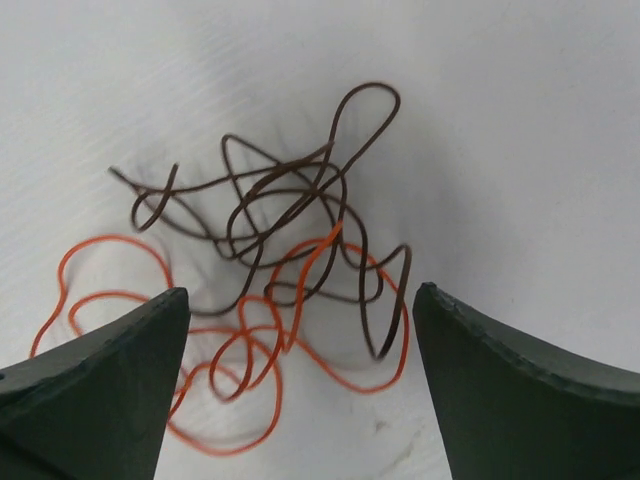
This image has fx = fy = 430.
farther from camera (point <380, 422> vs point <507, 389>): Point <380, 422>
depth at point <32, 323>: 171 millimetres
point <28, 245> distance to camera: 168 millimetres
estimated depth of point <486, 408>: 95 millimetres
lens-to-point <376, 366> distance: 171 millimetres
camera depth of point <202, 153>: 165 millimetres
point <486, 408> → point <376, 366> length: 79 millimetres
